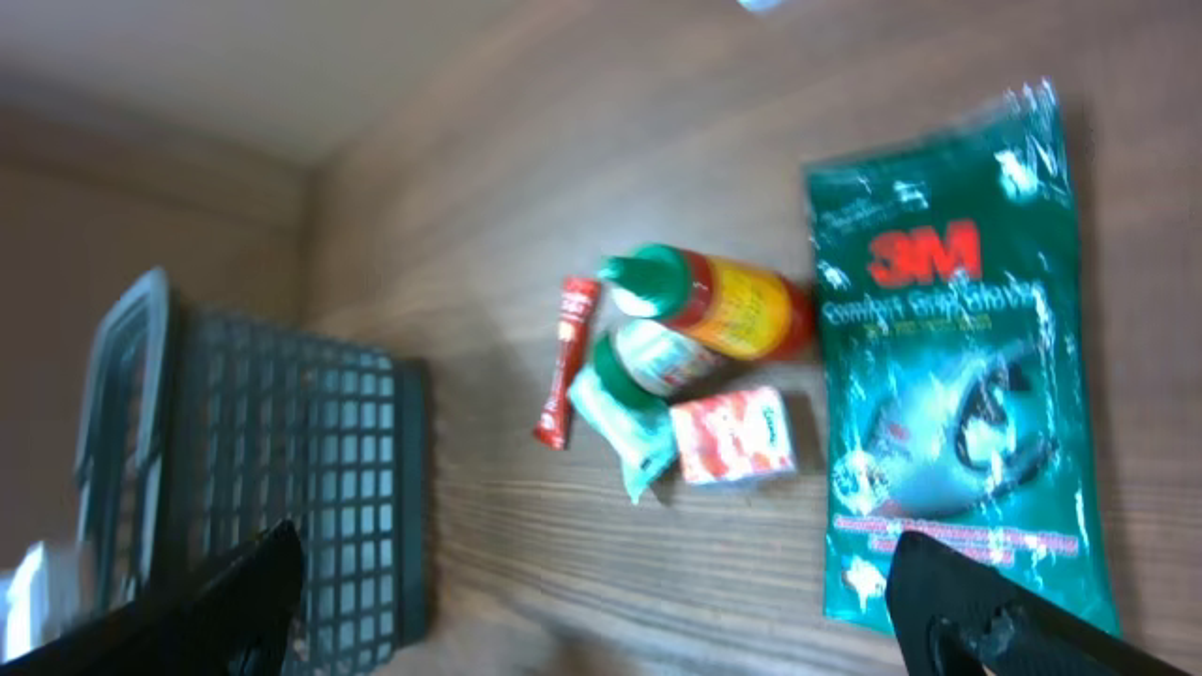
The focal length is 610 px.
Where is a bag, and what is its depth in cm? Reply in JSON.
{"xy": [945, 215], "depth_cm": 34.9}
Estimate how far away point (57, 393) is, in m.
0.761
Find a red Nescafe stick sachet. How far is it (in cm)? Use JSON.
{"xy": [577, 303], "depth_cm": 54.5}
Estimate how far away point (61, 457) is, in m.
0.756
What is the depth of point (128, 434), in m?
0.687
